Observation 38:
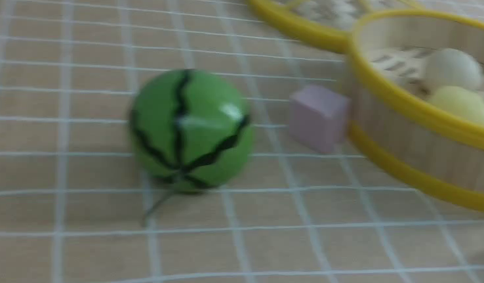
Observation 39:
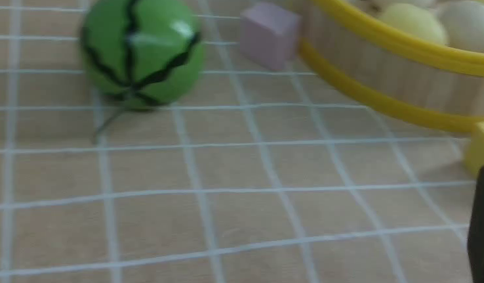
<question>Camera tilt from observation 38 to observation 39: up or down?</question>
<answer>down</answer>
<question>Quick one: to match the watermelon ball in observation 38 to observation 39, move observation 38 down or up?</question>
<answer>up</answer>
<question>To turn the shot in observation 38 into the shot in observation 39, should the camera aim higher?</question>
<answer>no</answer>
